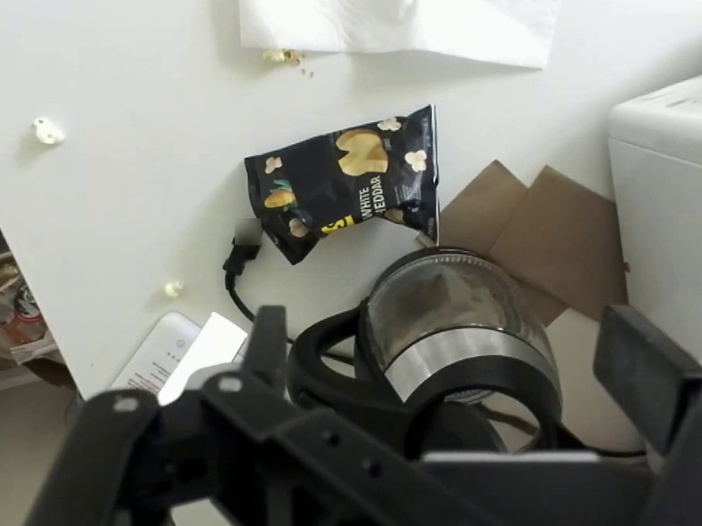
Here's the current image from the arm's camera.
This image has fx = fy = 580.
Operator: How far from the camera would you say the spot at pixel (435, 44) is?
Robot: about 49.3 cm
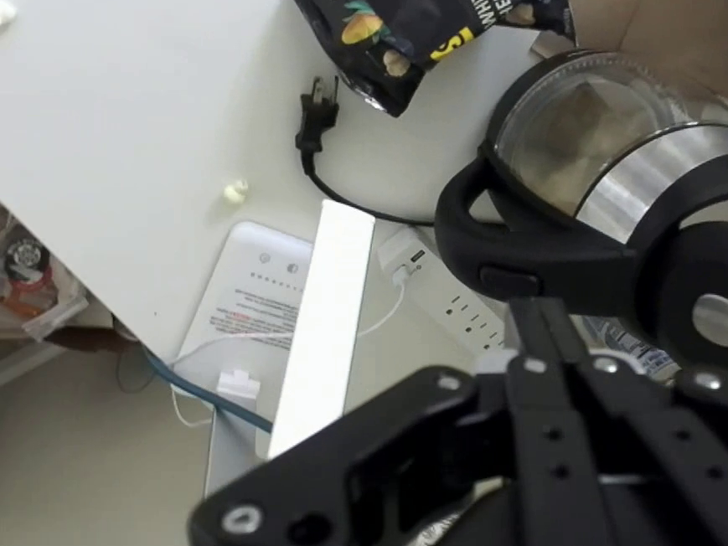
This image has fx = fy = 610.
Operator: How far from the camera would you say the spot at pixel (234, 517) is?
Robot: about 8.8 cm
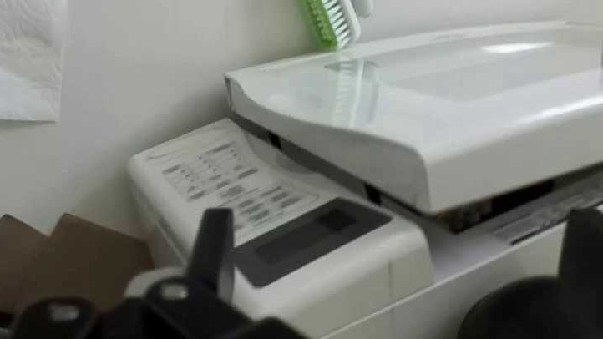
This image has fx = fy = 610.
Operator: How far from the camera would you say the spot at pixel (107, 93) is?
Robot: about 51.8 cm
